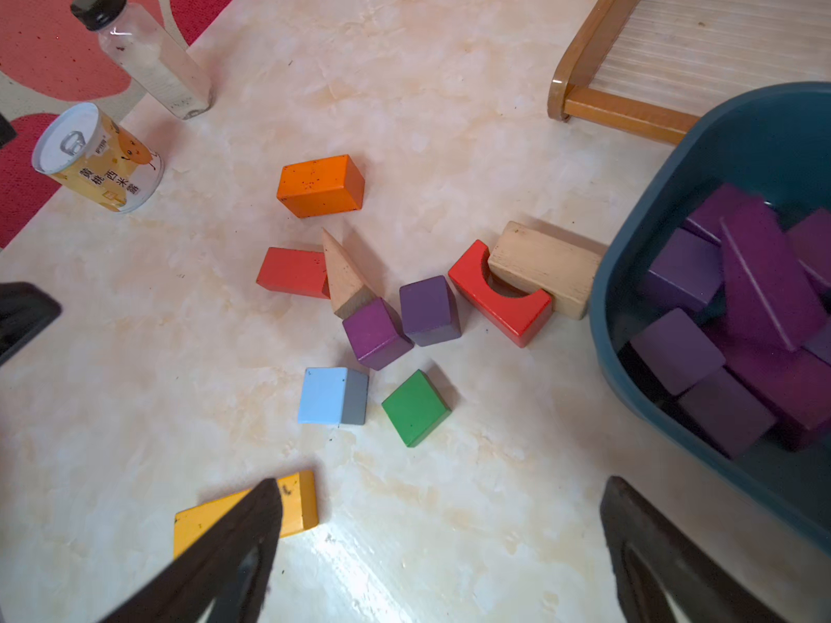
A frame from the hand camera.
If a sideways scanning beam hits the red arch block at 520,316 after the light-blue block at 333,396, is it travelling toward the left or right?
right
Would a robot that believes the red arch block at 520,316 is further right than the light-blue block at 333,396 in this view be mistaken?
no
